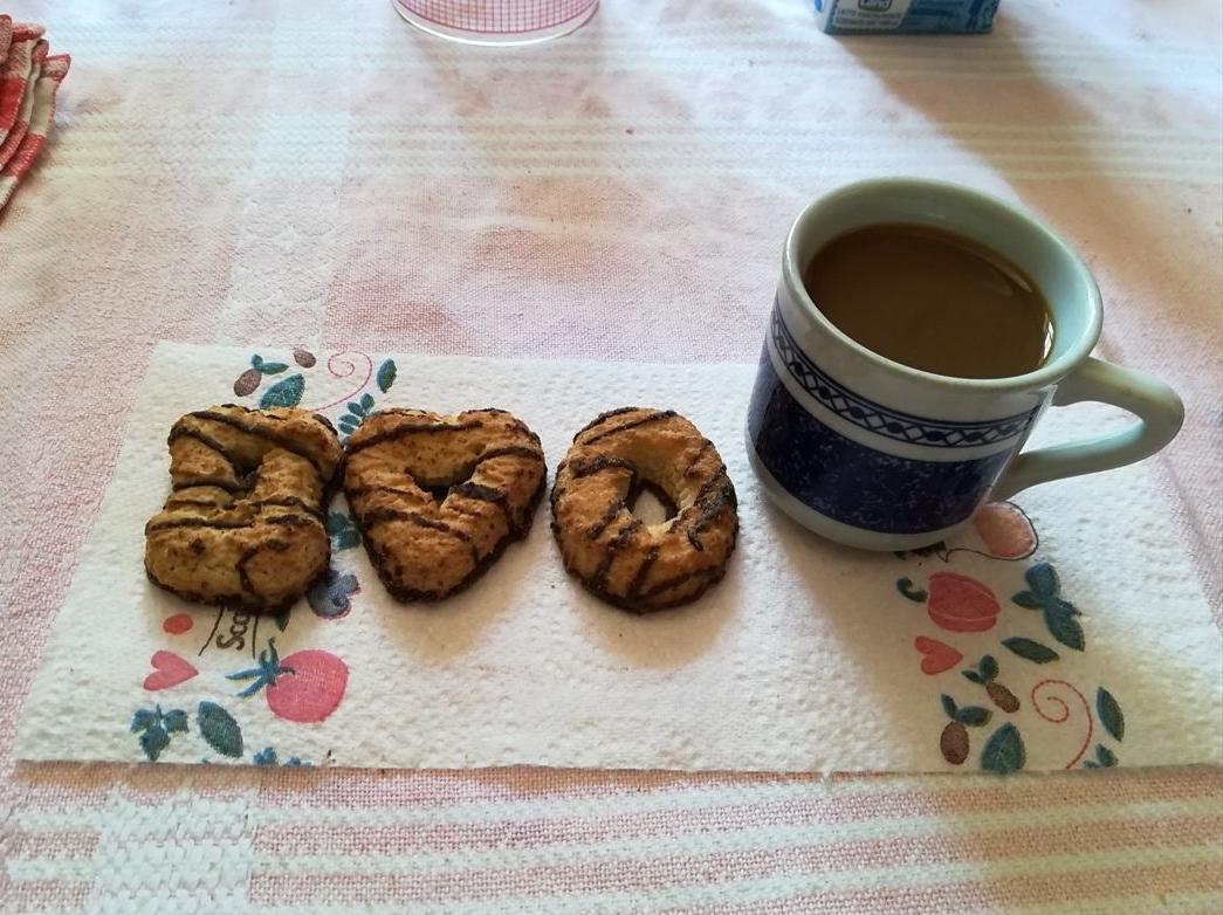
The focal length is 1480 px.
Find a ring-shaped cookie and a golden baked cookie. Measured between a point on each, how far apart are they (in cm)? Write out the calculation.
Ring-shaped cookie: at (623, 535), depth ≈ 36.9 cm
Golden baked cookie: at (441, 493), depth ≈ 39.0 cm
Difference in the image plane ≈ 4.9 cm
Depth difference = 39.0 − 36.9 = 2.1 cm
Straight-line distance = √(difference in the image plane² + depth difference²) = √(4.9² + 2.1²) = 5.3 cm
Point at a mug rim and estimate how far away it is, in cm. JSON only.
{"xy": [919, 373], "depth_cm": 33.6}
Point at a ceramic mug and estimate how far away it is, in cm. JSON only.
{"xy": [927, 421], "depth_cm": 34.4}
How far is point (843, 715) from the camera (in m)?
0.363
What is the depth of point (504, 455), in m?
0.384
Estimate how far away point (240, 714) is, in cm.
35.2
